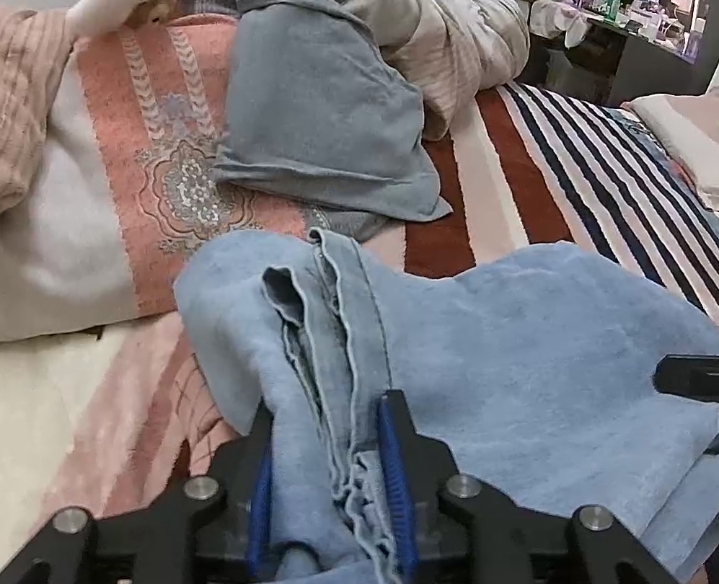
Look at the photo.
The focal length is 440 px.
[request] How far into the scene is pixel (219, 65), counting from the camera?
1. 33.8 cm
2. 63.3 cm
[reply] 1. 33.8 cm
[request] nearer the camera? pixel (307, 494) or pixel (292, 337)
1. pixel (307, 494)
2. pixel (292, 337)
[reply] 1. pixel (307, 494)
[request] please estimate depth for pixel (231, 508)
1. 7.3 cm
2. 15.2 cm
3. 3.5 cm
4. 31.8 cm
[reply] 1. 7.3 cm
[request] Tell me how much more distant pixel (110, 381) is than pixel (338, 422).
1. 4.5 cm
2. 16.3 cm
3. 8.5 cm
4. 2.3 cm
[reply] 2. 16.3 cm
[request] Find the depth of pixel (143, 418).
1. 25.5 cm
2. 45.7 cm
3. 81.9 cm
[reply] 1. 25.5 cm
